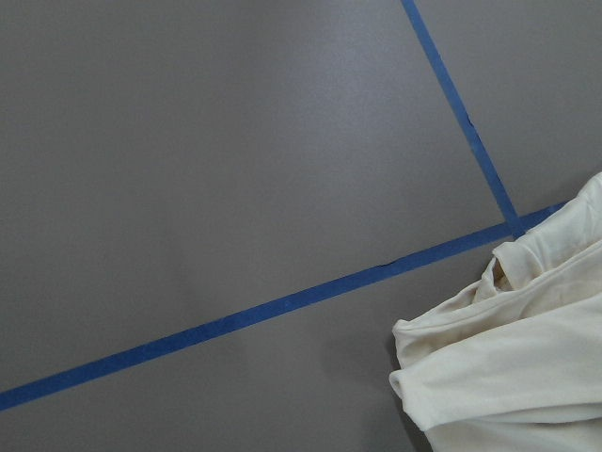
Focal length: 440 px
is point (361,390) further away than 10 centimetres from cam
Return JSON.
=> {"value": true}
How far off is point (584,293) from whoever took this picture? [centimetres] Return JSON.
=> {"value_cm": 28.4}
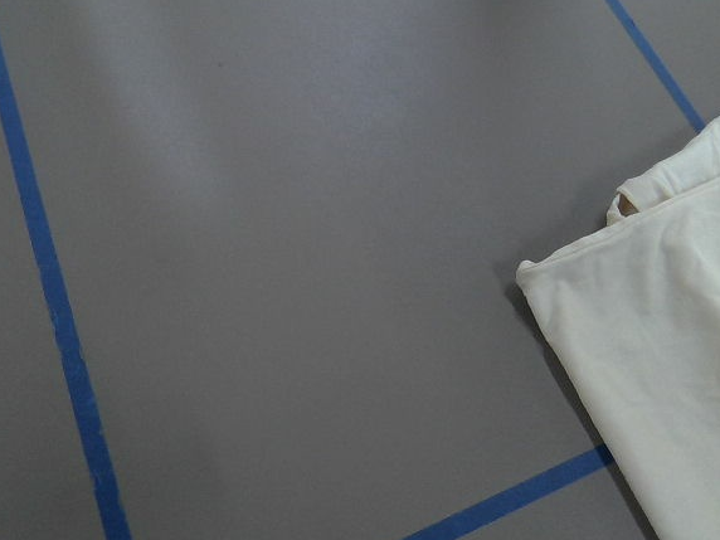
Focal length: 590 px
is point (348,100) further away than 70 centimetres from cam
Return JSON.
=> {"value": false}
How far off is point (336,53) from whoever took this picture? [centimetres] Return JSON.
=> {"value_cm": 36.5}
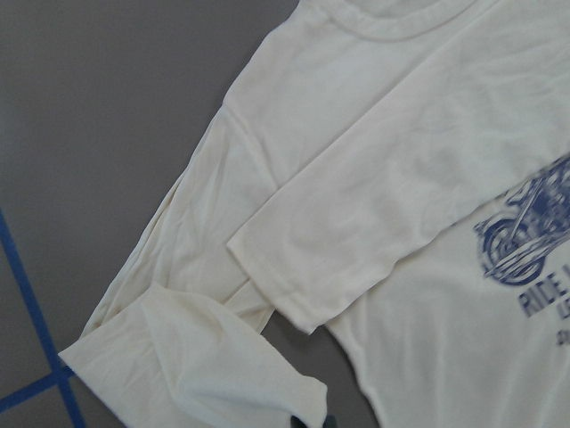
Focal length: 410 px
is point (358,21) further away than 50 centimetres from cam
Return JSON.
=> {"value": false}
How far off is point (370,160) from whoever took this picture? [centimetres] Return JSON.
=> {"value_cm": 33.4}
